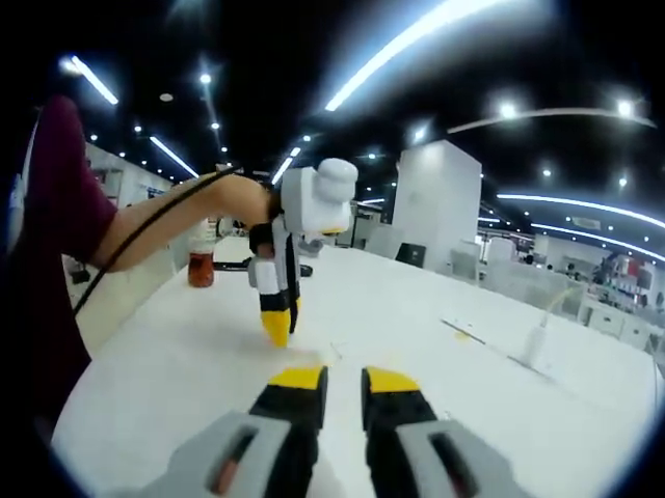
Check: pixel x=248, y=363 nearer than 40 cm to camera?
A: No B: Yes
B: Yes
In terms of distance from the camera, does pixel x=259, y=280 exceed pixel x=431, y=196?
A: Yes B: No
B: No
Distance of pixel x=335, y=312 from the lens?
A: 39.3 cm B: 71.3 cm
A: 39.3 cm
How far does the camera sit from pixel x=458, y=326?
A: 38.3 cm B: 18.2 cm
A: 38.3 cm
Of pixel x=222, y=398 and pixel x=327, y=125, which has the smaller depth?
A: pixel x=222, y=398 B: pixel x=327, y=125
A: pixel x=222, y=398
